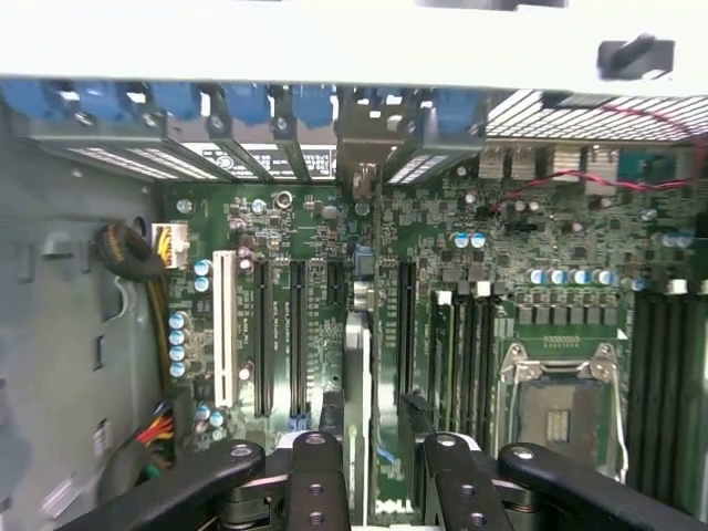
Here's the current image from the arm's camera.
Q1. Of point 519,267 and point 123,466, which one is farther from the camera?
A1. Point 519,267 sits farther back.

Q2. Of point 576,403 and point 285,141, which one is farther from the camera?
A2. Point 576,403 sits farther back.

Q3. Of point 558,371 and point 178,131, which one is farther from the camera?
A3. Point 558,371 sits farther back.

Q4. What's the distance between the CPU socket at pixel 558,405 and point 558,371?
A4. The distance is about 2.1 cm.

